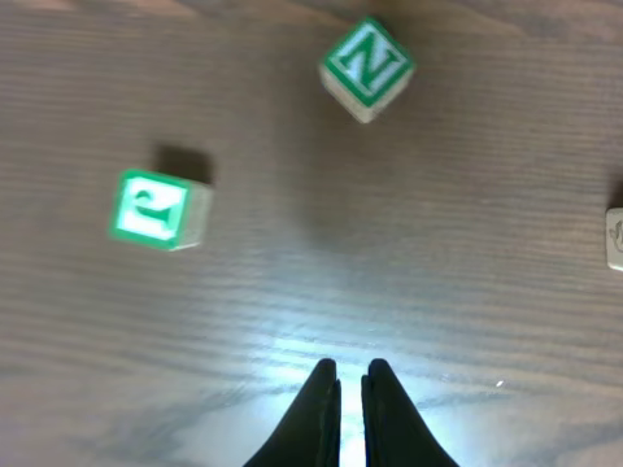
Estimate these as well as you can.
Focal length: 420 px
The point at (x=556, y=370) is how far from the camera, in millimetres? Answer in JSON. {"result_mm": 204}
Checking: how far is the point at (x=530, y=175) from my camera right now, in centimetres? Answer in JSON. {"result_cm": 20.1}
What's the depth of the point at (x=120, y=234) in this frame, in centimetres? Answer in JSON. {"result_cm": 18.9}
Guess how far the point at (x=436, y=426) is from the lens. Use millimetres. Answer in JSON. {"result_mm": 212}
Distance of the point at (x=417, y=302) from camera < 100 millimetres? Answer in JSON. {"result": false}
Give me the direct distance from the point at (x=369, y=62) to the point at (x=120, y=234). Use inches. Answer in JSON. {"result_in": 5.1}
